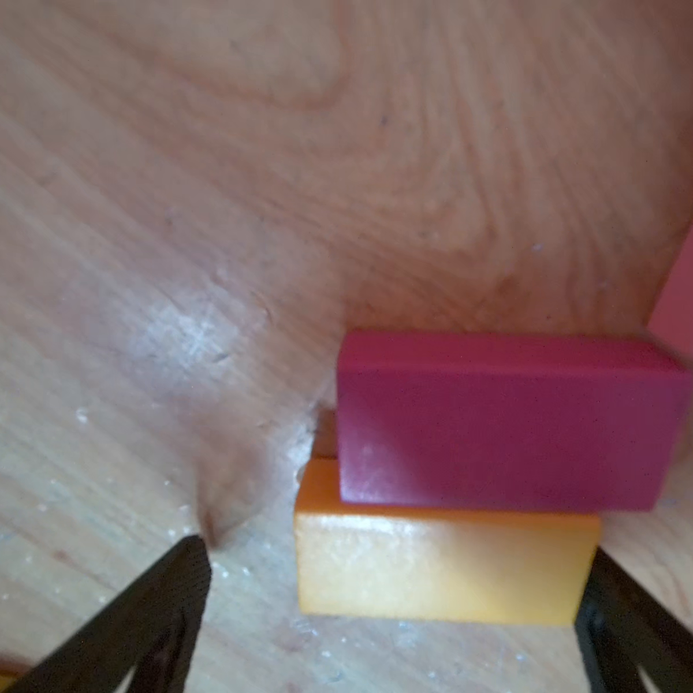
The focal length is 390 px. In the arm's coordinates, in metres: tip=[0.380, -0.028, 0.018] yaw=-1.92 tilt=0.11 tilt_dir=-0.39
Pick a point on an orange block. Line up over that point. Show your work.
Orange block: pixel (440, 570)
Where the gripper would land: (381, 556)
Offset right in the picture ≈ 0.012 m
Offset up in the picture ≈ 0.010 m (as if seen from straight overhead; perspective puts the point's pixel below the landing spot)
Picture right, in the arm's axes = (cos(yaw), sin(yaw)) = (cos(-1.92), sin(-1.92)) = (-0.342, -0.940)
Picture up, in the arm's axes = (-sin(yaw), cos(yaw)) = (0.940, -0.342)
Move = offset right * picture right + offset up * picture up = 0.012 * (-0.342, -0.940) + 0.010 * (0.940, -0.342) = (0.005, -0.015) m
Goal = tip + move = (0.380, -0.028) + (0.005, -0.015) = (0.385, -0.043) m
Length of the move = sqrt(0.005^2 + (-0.015)^2) = 0.016 m
Already lined up (within 0.02 m)? 0.016 < 0.02, so yes
